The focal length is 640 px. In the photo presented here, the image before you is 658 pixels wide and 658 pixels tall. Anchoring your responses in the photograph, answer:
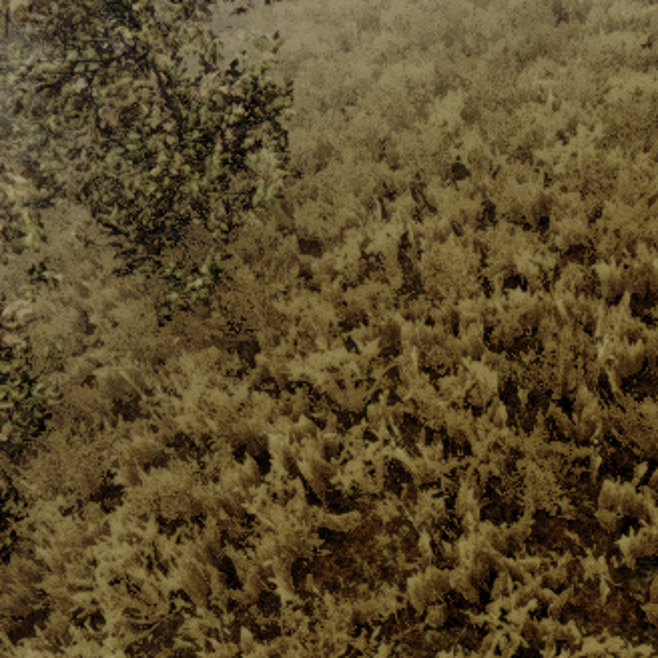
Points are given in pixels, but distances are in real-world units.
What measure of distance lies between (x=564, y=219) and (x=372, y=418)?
7.72ft

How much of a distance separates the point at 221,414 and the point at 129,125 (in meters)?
2.42

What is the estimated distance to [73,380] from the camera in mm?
6006

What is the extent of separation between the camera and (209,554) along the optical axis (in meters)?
4.21

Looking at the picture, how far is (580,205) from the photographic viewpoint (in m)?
5.46

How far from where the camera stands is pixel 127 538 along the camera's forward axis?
4.02 metres

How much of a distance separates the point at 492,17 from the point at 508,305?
188 inches

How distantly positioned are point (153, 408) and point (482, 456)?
2.58m

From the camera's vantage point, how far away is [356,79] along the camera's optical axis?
27.5ft

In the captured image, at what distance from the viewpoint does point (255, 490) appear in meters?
4.21

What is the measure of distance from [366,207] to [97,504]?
3758mm

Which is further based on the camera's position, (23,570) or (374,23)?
(374,23)

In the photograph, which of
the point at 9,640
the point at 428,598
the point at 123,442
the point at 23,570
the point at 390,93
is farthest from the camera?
the point at 390,93

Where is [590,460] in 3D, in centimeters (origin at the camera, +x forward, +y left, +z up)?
(394, -155, -77)

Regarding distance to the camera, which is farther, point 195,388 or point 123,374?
point 123,374

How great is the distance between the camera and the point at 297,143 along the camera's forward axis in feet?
23.2

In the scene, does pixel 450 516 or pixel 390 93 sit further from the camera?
pixel 390 93

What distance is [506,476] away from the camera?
398 cm

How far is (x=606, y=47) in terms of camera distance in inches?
269

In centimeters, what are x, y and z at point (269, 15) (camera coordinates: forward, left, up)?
(1076, 104, 545)

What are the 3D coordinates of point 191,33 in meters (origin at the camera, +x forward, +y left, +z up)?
(3.67, 0.82, 1.76)

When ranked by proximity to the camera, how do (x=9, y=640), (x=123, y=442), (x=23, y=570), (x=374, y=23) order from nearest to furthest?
(x=9, y=640) < (x=23, y=570) < (x=123, y=442) < (x=374, y=23)

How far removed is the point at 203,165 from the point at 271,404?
1.87 metres
